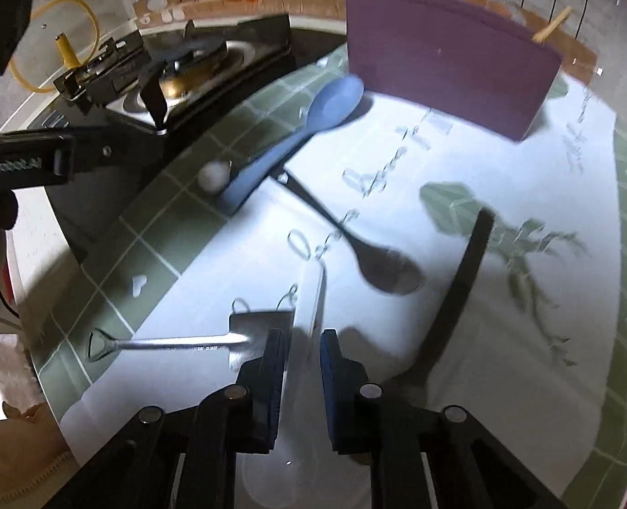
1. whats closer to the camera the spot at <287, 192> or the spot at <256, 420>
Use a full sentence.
When the spot at <287, 192> and the spot at <256, 420> are compared by distance to the camera, the closer is the spot at <256, 420>.
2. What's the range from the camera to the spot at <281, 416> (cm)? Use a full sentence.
Measured from the camera, the spot at <281, 416> is 12.1 cm away.
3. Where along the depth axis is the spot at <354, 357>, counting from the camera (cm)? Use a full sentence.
The distance from the camera to the spot at <354, 357> comes out to 13.3 cm.
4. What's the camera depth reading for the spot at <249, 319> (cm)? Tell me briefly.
The depth of the spot at <249, 319> is 14.5 cm.
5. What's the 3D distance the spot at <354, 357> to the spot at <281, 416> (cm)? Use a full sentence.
The spot at <354, 357> and the spot at <281, 416> sit about 4.7 cm from each other.
